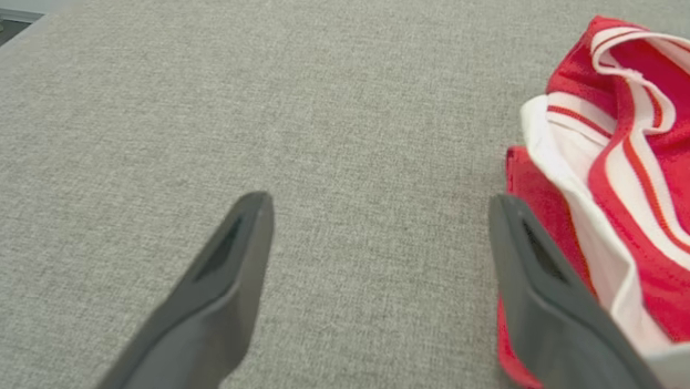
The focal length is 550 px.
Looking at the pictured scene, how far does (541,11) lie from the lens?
315mm

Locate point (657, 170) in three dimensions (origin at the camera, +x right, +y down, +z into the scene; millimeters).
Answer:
(104, -8, 176)

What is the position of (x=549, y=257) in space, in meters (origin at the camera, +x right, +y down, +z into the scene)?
(0.033, 0.010, 0.087)

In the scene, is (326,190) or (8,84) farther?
(8,84)

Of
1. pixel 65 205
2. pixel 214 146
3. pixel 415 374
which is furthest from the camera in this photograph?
pixel 214 146

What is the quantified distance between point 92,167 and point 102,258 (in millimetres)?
51

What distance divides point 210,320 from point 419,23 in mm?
258

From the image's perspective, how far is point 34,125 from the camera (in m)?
0.248

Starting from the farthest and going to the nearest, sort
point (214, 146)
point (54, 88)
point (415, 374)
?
1. point (54, 88)
2. point (214, 146)
3. point (415, 374)

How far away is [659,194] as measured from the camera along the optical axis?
170 mm

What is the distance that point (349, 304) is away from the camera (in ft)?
0.578

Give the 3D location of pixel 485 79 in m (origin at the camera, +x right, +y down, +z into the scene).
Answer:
(0.068, -0.056, 0.259)

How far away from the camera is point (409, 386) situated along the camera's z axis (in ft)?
0.520

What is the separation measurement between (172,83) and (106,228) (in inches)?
3.62

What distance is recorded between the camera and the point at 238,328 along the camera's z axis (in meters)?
0.084

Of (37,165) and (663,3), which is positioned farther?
(663,3)

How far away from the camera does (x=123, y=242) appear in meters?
0.196

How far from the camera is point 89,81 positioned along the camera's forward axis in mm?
271

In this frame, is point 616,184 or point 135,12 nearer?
point 616,184

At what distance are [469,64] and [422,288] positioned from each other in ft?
0.447

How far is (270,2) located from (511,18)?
14.3 centimetres

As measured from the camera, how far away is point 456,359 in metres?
0.163

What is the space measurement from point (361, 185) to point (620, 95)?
0.342 ft
